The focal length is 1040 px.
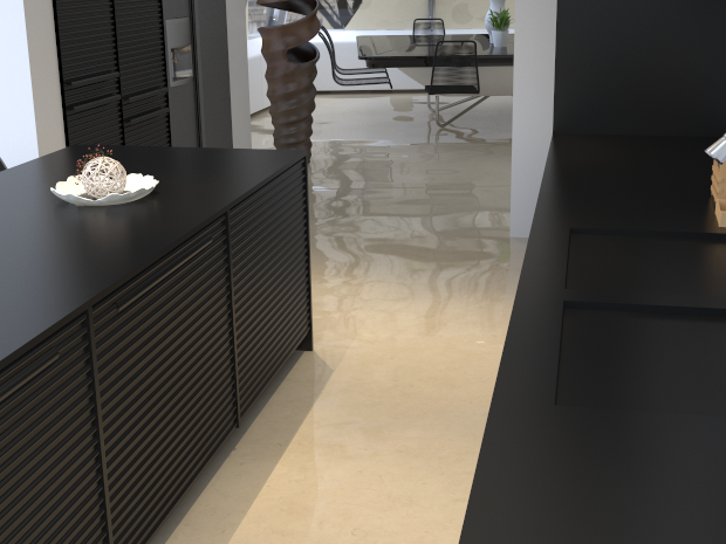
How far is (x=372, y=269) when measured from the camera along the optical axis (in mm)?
5504

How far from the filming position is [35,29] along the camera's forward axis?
4827 millimetres

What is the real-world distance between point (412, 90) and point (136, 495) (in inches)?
411

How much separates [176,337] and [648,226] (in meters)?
1.37

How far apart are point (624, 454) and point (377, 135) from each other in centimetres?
814

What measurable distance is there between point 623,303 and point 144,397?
4.13ft

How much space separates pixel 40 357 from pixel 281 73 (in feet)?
19.7

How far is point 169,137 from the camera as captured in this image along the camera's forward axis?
6319 millimetres

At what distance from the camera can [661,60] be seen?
4.28 meters

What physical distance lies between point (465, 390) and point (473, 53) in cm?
531

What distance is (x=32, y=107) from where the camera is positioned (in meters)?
4.86

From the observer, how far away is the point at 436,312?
15.8 ft

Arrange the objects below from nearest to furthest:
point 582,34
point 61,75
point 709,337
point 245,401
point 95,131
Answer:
point 709,337, point 245,401, point 582,34, point 61,75, point 95,131

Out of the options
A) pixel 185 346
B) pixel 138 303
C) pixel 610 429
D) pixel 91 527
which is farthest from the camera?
pixel 185 346

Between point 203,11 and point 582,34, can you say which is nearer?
point 582,34

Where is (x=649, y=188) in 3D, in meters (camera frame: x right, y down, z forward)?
(0.94, -0.27, 3.39)

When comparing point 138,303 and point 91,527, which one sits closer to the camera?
point 91,527

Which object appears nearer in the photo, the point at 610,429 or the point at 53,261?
the point at 610,429

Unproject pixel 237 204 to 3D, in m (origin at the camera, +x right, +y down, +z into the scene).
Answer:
(-0.41, -0.22, 3.39)

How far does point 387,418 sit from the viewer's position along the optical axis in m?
3.75

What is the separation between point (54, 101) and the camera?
5.03 meters

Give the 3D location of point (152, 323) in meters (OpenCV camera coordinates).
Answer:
(-0.56, 0.14, 2.76)

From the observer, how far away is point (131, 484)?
8.83 ft
